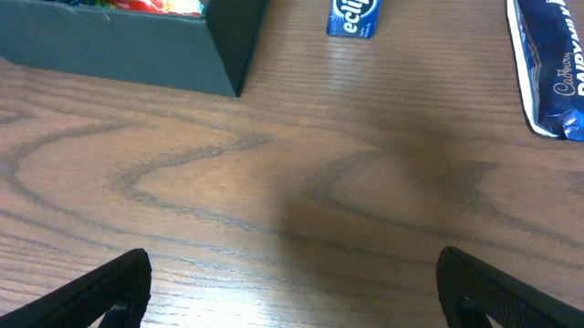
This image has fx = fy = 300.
The matte dark square cardboard box located at (187, 53) on the left side of the tool?
Yes.
Relative to the claw's center line in the wrist camera, how far up or down is the dark blue chocolate bar wrapper located at (544, 35)?
Up by 2.6 in.
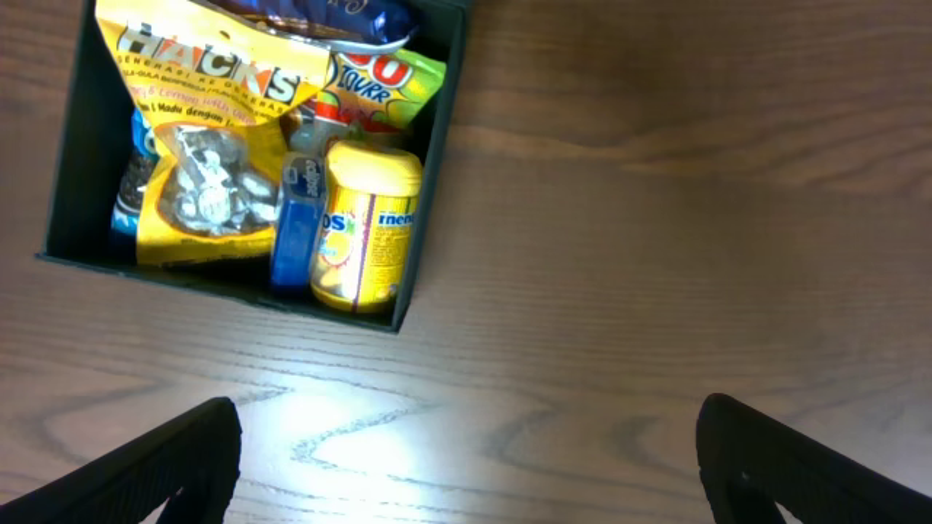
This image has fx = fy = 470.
The yellow bag located at (219, 74) on the left side of the tool?
Yes.
Relative to the claw's center line in the wrist camera, how far up or down is the yellow bag located at (219, 74)?
Up by 2.2 in.
